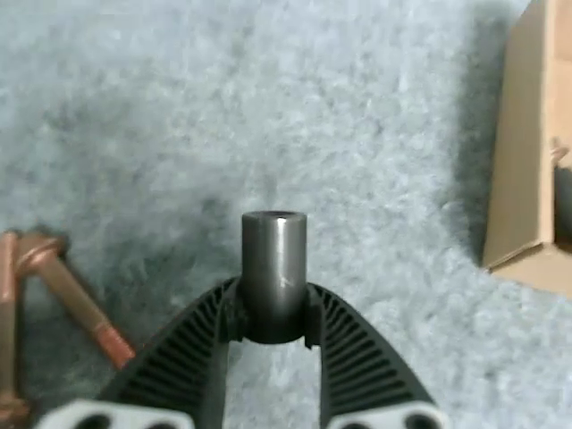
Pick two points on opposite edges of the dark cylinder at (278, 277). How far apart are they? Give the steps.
True size ≈ 1.8 cm
Opposite edges: (241, 277), (305, 277)
Size in the image = 305 - 241 = 64 px
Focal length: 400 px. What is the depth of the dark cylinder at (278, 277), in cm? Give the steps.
Depth = focal length · true size / size in the image = 400 · 1.8 / 64 = 11.2 cm
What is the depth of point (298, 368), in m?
0.157
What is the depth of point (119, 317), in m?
0.157
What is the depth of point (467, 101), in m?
0.219
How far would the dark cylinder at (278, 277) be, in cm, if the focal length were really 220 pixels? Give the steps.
Depth = focal length · true size / size in the image = 220 · 1.8 / 64 = 6.2 cm
